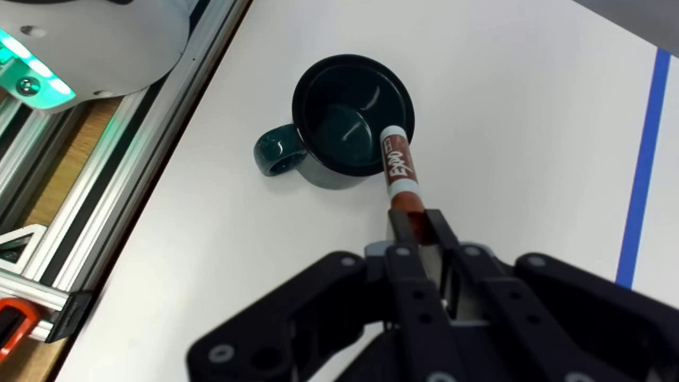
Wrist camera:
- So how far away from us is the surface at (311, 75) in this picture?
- Estimated at 12.2 in.
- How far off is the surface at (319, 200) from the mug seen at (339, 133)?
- Best guess: 2.8 in.
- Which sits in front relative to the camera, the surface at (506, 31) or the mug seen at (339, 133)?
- The mug seen at (339, 133) is closer.
